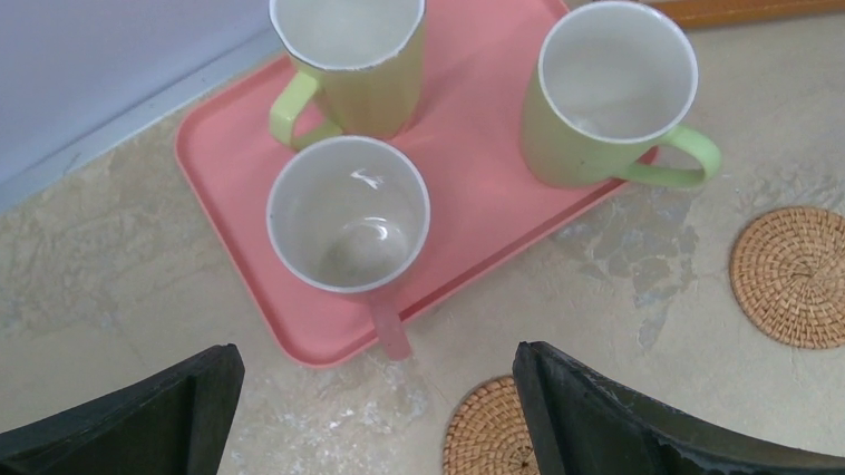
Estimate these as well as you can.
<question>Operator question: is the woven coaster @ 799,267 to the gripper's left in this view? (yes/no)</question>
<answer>no</answer>
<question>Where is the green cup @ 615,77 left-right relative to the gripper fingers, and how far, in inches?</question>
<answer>5.2 to the right</answer>
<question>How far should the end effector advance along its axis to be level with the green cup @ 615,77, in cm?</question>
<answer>19.1</answer>
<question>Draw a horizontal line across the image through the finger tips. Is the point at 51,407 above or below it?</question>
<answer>below</answer>
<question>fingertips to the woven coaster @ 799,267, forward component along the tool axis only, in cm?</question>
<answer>13.7</answer>
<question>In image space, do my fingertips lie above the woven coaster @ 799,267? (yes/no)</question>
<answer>no</answer>
